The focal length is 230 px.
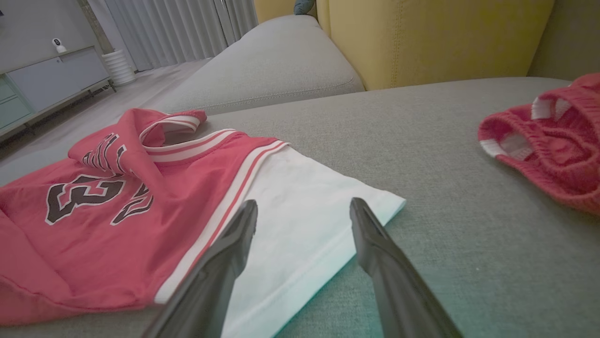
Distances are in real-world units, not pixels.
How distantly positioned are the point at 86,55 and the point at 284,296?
11.254ft

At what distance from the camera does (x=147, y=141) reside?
0.246 meters

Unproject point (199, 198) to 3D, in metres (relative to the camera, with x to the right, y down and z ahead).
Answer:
(-0.074, 0.007, 0.169)

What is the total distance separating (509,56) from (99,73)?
3462 mm

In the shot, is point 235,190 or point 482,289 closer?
point 482,289

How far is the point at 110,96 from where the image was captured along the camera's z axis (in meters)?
2.484

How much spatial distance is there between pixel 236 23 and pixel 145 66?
60.77 inches

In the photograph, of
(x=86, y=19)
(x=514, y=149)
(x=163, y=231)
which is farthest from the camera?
(x=86, y=19)

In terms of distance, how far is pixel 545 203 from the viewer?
14.5 cm

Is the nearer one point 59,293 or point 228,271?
point 228,271

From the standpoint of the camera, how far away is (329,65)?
0.596 m

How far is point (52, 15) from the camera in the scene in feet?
7.098

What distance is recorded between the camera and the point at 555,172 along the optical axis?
13.6 cm

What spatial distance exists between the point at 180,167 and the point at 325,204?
153 millimetres

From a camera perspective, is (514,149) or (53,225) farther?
(53,225)

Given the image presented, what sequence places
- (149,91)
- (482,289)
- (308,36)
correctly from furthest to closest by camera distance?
(149,91) → (308,36) → (482,289)

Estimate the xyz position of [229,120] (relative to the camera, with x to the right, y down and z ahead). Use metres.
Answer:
(-0.103, -0.098, 0.333)

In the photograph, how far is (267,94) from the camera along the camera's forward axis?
0.542 meters

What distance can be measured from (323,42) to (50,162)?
86.1cm

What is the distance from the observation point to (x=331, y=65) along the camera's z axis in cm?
60.2

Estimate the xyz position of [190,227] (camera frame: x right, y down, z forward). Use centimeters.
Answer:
(-7.5, 2.7, 15.7)

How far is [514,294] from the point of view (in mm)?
110

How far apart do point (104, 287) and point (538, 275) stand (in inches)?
9.82
